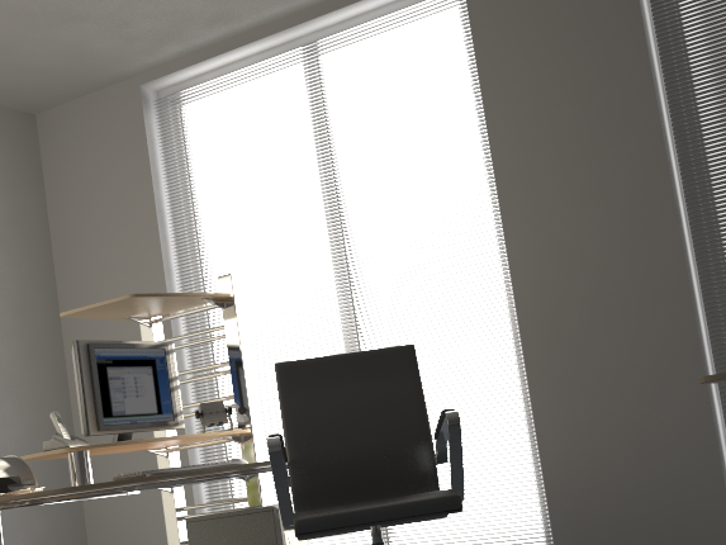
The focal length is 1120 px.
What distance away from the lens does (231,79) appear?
626 centimetres

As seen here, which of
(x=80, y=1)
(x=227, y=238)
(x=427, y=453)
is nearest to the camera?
(x=427, y=453)

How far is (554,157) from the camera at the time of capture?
5.07 meters

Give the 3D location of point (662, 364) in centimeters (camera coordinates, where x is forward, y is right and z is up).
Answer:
(473, 128, -39)

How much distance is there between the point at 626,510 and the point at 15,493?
2.51 meters

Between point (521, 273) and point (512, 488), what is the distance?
99cm

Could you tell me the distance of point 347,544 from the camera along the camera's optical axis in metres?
5.68

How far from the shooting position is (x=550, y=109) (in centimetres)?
510

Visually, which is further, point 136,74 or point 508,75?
point 136,74

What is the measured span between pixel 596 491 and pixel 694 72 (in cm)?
186

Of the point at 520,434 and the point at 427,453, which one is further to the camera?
the point at 520,434

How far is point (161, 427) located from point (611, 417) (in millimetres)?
1923

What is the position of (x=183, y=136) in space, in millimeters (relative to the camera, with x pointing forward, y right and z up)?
(6310, -985, 743)

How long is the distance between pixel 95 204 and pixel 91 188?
100mm

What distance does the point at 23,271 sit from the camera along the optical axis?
6.41m

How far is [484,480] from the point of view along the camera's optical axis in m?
5.31

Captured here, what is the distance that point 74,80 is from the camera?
6344mm

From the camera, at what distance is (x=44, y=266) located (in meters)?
6.56

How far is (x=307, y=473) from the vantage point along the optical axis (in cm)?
364

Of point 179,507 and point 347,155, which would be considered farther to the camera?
point 347,155

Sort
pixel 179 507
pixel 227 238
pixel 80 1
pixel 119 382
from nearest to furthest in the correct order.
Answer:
pixel 119 382
pixel 179 507
pixel 80 1
pixel 227 238

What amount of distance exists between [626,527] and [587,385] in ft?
2.10

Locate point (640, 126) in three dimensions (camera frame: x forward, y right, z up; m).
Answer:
(4.87, 1.20, 0.63)
